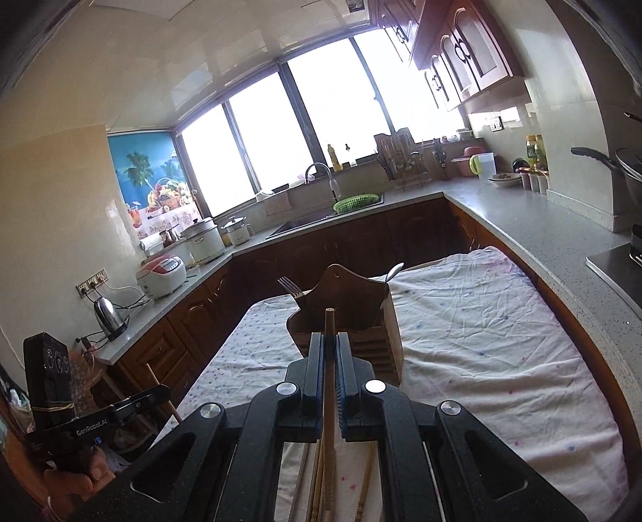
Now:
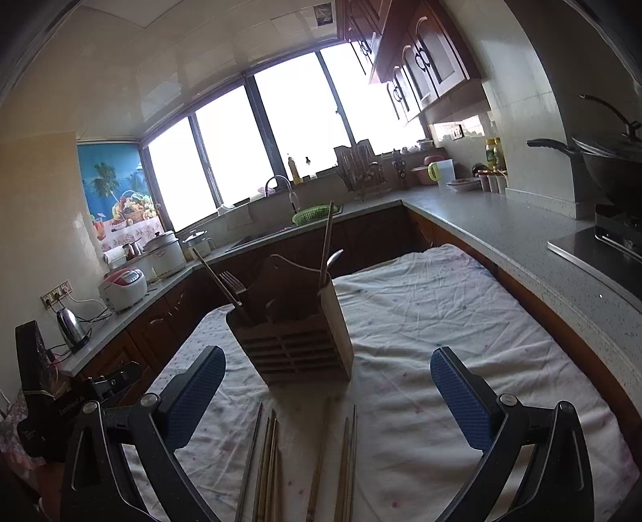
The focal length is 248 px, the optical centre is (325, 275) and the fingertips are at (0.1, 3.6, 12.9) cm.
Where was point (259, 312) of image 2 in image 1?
[318, 319]
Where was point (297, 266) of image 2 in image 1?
[358, 276]
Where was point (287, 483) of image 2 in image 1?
[340, 478]
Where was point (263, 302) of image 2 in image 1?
[323, 309]
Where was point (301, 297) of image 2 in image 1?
[361, 307]
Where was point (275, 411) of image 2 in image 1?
[329, 411]
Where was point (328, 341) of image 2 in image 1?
[385, 350]
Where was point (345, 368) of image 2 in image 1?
[397, 372]
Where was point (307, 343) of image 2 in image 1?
[365, 350]
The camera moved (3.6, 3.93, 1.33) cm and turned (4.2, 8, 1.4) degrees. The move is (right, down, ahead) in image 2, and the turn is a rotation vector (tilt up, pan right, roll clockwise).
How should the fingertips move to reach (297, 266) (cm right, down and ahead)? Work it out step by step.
Same point in image 1: (358, 276)
Lens distortion: small
With the camera's turn undone = (358, 276) rotated by (-4.2, -8, -1.4) degrees = (323, 294)
Shift in y = 294 - 266 = 28 px
Pixels from centre = 294 - 275 = 19 px
Depth = (focal length * move down - pixels from centre * move ahead) / shift = (248 * 3.93 - 19 * 1.33) / 28 = (974.64 - 25.27) / 28 = 949.37 / 28 = 33.9 cm
Right of the camera = (x - centre x) * depth / focal length = (297 - 325) * 33.9 / 248 = -3.8 cm
Down from the camera = (y - centre y) * depth / focal length = (266 - 275) * 33.9 / 248 = -1.2 cm
From the fingertips = (right, down, depth) - fingertips = (-3.8, -1.2, 33.9) - (0.1, 3.6, 12.9) = (-3.9, -4.8, 21.0) cm
If I closed now, would that point be between the fingertips? no
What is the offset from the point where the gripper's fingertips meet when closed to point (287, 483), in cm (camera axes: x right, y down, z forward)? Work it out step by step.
Same point in image 1: (340, 478)
Lens distortion: too large to triangulate
Depth by eye ≈ 19.3 cm
Right of the camera ≈ -4.2 cm
Down from the camera ≈ 22.4 cm
From the fingertips = (right, down, depth) - fingertips = (-4.2, 22.4, 19.3) - (0.1, 3.6, 12.9) = (-4.3, 18.8, 6.4) cm
If I closed now, would that point be between the fingertips? no
